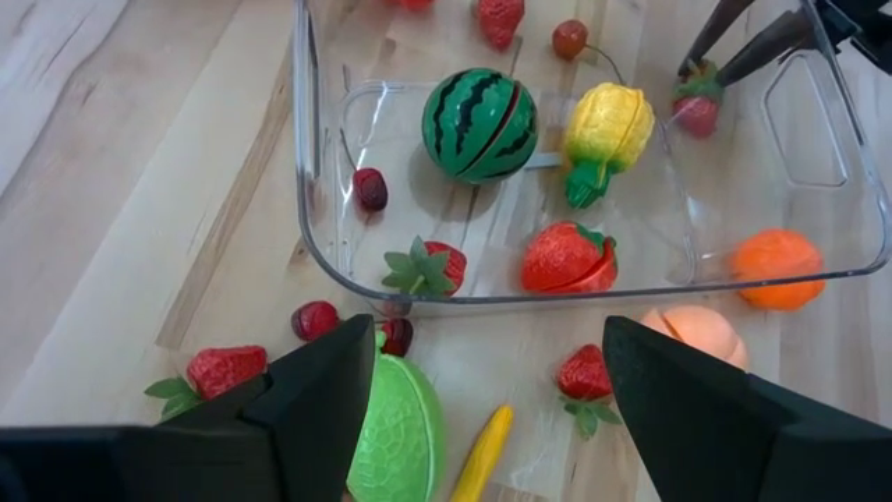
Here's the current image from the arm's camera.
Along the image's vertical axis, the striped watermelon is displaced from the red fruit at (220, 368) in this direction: up.
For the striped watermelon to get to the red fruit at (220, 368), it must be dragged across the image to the left.
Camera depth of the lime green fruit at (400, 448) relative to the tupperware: closer.
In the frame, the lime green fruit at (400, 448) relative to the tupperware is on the left.
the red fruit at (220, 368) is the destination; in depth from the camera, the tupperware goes closer
